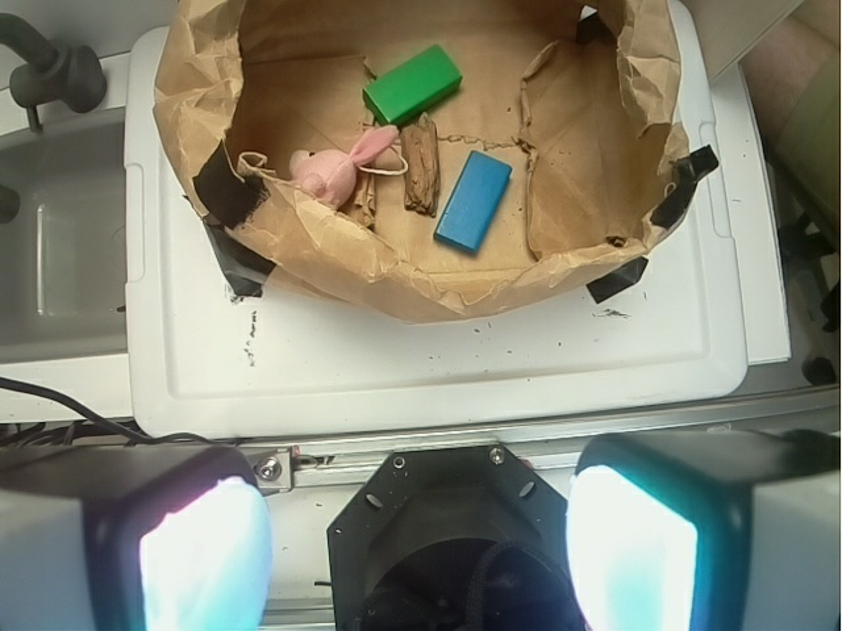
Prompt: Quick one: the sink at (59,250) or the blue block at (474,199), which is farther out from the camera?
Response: The sink.

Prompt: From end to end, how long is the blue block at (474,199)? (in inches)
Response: 2.5 inches.

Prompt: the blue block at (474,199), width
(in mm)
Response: 30 millimeters.

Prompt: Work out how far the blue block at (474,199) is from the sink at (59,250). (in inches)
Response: 12.7 inches.

